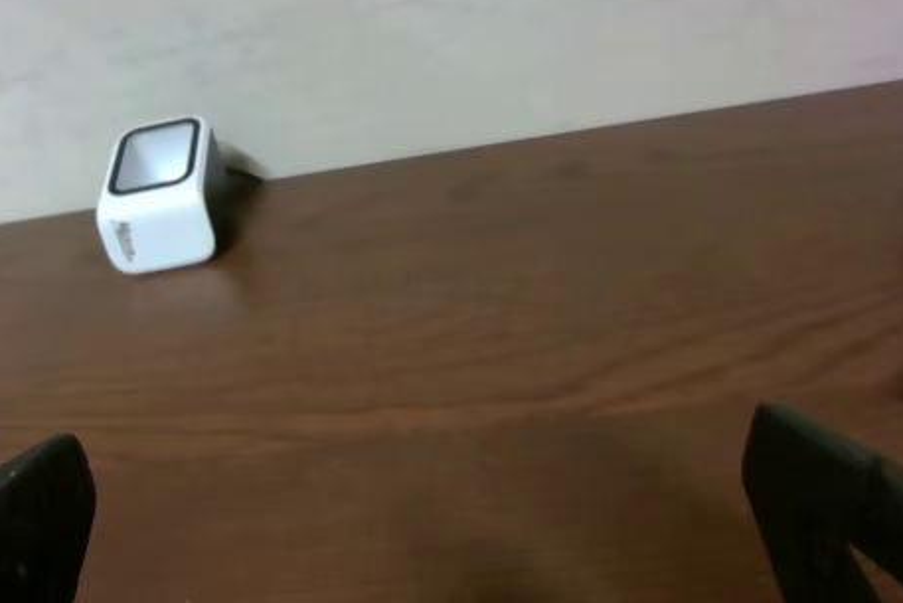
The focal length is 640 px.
Relative to the TCP, is the small white box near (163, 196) off to the right?
No.
How far should the end effector advance along its axis to be level with the small white box (inches)? Just the number.
14.7
